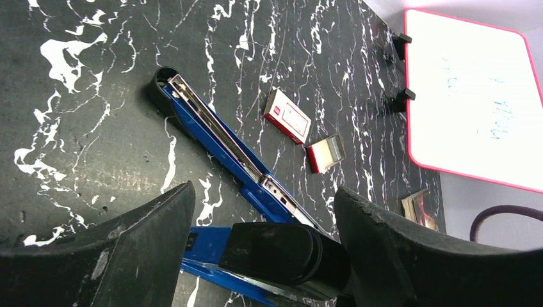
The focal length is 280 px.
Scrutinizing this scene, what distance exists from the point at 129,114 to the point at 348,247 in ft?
0.650

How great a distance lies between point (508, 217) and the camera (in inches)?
26.47

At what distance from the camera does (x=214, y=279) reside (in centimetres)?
24.8

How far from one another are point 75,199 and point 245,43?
0.240m

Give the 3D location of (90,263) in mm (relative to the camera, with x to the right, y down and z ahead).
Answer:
(-41, 25, 63)

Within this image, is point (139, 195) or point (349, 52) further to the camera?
point (349, 52)

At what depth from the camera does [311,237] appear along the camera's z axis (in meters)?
0.105

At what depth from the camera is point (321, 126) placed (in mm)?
409

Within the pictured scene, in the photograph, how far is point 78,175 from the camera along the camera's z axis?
198 mm

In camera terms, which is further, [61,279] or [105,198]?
[105,198]

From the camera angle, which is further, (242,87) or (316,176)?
(316,176)

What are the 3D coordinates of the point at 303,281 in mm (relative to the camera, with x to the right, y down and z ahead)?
(13, 46, 100)

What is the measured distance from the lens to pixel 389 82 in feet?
2.002

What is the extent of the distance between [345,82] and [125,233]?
0.462 m

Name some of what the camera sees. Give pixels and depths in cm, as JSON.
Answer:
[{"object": "red-and-white box", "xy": [287, 116], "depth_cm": 34.6}]

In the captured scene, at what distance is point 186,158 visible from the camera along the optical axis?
0.845 ft

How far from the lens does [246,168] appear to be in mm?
277

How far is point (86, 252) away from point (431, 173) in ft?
2.622
